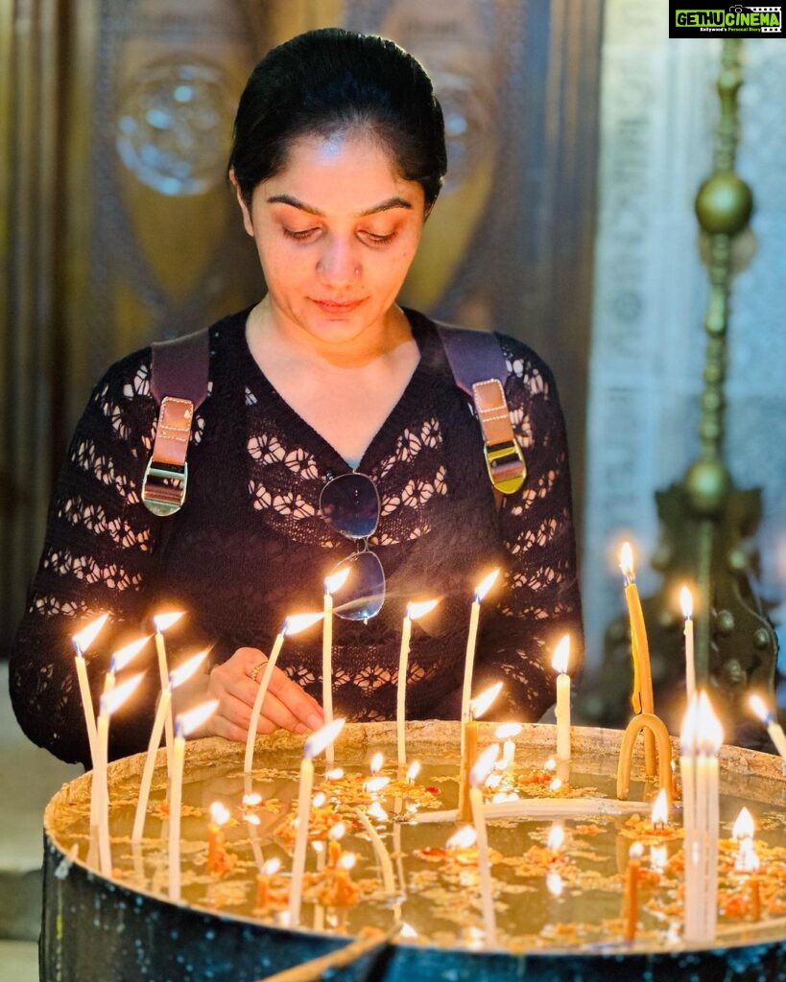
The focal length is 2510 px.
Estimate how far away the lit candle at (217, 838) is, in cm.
172.3
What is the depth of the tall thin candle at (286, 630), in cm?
193.6
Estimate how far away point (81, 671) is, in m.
1.776
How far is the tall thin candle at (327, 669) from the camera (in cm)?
201.2
